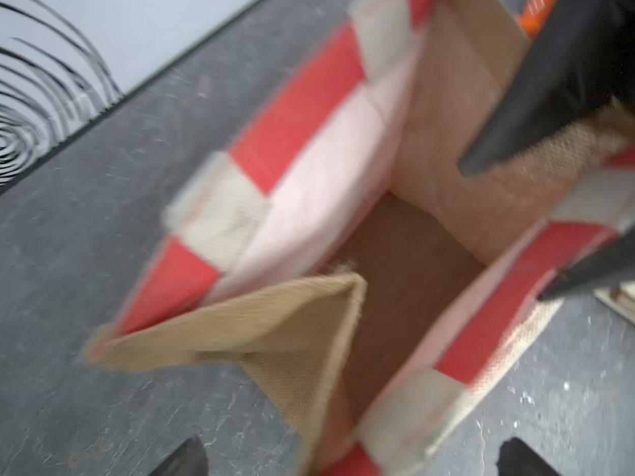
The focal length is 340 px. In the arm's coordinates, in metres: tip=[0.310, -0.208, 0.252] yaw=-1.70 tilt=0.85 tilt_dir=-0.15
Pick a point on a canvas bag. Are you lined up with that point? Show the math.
Canvas bag: pixel (329, 144)
Going straight down, the gripper lands at: (351, 416)
Error right in the image ≈ -0.013 m
Error up in the image ≈ 0.138 m
Image right, in the arm's axes = (cos(yaw), sin(yaw)) = (cos(-1.70), sin(-1.70)) = (-0.129, -0.992)
Image up, in the arm's axes = (-sin(yaw), cos(yaw)) = (0.992, -0.129)
Move = error right × image right + error up × image up = -0.013 × (-0.129, -0.992) + 0.138 × (0.992, -0.129) = (0.139, -0.005) m
Target = tip + move = (0.310, -0.208) + (0.139, -0.005) = (0.449, -0.213) m
Length of the move = √(0.139² + (-0.005)²) = 0.139 m
Lined up (within 0.02 m)? 0.139 ≥ 0.02, so no
